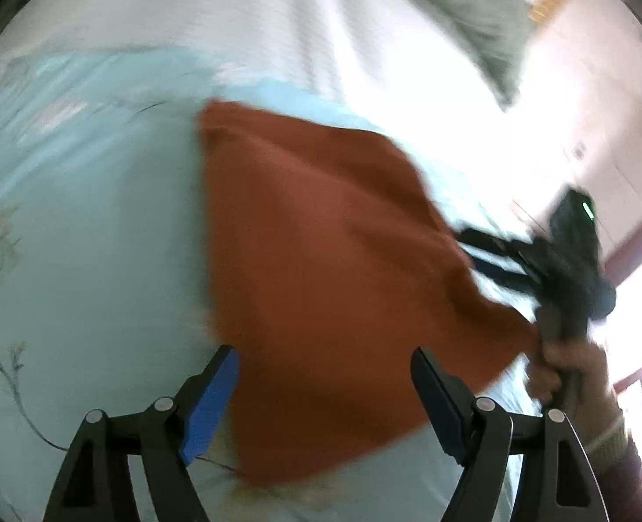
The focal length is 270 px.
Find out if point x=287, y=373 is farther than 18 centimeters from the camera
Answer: no
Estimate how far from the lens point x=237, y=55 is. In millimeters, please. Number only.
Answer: 292
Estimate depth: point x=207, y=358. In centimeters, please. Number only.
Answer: 13.6
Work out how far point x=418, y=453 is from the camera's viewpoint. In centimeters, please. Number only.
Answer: 14.1
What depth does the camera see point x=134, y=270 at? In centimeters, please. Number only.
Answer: 14.1
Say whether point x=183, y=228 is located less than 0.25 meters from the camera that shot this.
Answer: yes
